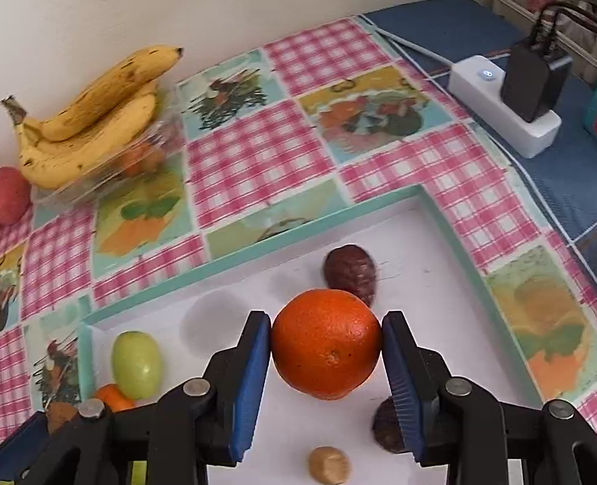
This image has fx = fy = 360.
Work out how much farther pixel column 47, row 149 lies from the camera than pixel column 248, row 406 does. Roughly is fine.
roughly 22 cm

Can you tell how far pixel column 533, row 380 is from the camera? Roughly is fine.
roughly 16 cm

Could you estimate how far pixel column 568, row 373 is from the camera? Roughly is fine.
roughly 18 cm

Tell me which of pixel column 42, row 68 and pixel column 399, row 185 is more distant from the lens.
pixel column 42, row 68

